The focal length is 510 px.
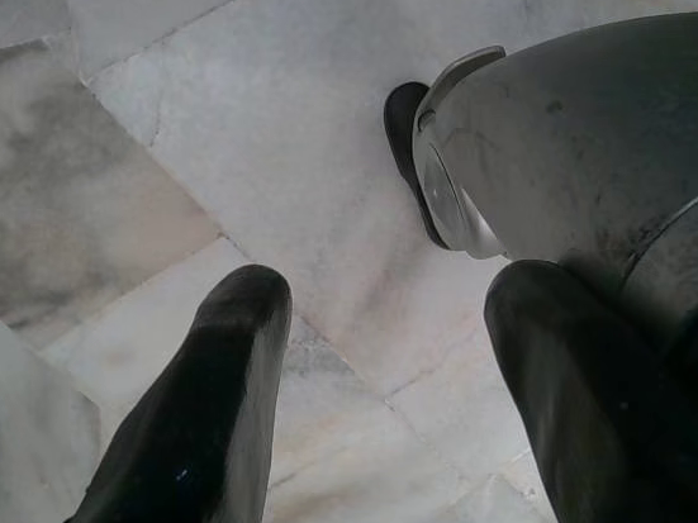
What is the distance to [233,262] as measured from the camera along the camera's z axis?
62.0cm

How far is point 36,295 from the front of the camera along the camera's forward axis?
654mm

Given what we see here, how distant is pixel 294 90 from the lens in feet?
1.854

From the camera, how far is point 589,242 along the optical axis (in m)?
0.094

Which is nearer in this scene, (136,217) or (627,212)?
(627,212)

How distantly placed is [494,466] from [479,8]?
563 millimetres

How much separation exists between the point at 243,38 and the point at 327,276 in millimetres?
280

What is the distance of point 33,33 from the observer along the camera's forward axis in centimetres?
56.2

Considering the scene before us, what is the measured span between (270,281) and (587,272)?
0.195 ft

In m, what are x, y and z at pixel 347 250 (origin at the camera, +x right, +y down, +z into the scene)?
(-0.001, -0.013, 0.611)

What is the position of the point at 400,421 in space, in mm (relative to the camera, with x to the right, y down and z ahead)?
(68, 210, 670)

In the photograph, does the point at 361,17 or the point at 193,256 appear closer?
the point at 361,17

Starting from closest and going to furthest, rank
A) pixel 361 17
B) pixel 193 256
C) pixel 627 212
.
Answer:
pixel 627 212 → pixel 361 17 → pixel 193 256

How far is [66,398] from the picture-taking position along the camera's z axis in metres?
0.701

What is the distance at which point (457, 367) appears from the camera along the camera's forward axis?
2.120 feet

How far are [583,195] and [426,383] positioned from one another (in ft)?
1.909

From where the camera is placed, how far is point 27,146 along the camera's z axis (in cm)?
59.9

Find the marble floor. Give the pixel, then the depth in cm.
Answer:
(138, 155), 59.1 cm
